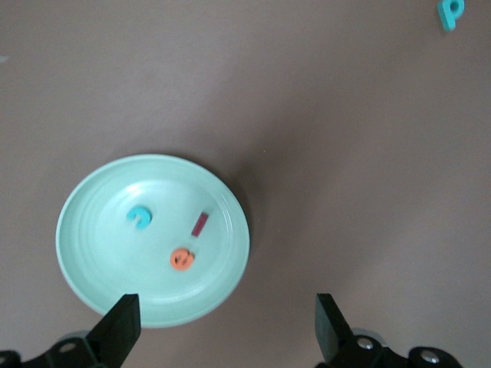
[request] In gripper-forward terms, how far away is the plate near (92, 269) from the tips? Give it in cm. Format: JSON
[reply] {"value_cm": 15.5}
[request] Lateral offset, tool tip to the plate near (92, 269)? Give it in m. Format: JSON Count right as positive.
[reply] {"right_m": -0.160}
